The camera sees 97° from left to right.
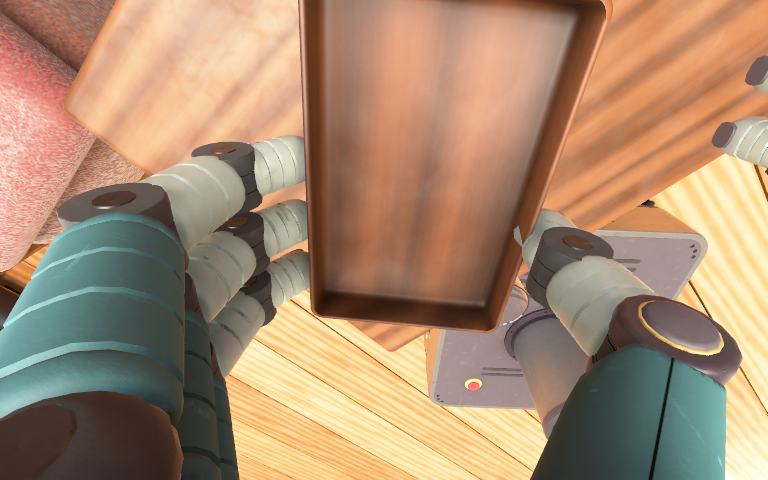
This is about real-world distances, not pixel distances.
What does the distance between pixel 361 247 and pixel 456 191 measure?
0.223 ft

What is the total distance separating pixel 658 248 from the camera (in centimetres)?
72.1

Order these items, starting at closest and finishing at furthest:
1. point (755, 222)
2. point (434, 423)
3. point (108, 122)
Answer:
point (108, 122) < point (755, 222) < point (434, 423)

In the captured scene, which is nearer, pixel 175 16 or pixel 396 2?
pixel 396 2

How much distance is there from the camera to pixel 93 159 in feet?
2.050

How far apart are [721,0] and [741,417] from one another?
6.501 ft

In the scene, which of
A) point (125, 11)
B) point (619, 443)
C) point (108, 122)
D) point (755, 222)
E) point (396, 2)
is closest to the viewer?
point (619, 443)

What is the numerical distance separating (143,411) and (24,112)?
0.647 m

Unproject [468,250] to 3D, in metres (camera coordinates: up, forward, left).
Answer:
(-0.007, 0.215, -0.053)

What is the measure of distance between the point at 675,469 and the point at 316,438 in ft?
6.177

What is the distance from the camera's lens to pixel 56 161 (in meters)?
0.527

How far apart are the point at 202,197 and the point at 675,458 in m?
0.156

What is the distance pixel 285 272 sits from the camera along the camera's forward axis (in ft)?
0.662

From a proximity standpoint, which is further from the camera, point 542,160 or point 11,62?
point 11,62

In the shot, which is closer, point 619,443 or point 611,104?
point 619,443

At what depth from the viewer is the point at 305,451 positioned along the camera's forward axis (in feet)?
5.716

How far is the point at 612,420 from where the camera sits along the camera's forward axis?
0.088m

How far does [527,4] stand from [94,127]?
1.744 ft

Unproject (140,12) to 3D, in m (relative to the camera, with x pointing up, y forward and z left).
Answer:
(0.250, 0.377, 0.268)

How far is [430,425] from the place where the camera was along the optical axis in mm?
1596

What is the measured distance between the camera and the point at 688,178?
92.9 centimetres

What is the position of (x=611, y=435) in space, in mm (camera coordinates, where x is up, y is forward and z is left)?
(-48, 84, -56)

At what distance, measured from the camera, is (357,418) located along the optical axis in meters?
1.575
